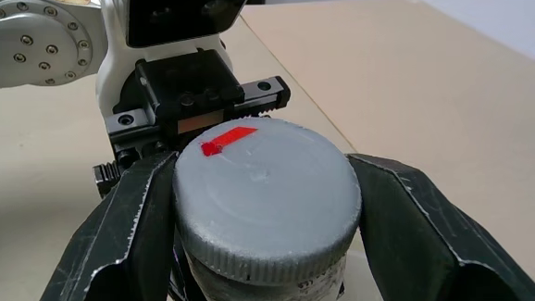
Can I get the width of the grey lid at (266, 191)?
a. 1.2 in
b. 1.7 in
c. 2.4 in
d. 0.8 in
b. 1.7 in
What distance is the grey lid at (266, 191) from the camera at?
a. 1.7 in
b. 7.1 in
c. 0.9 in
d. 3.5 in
d. 3.5 in
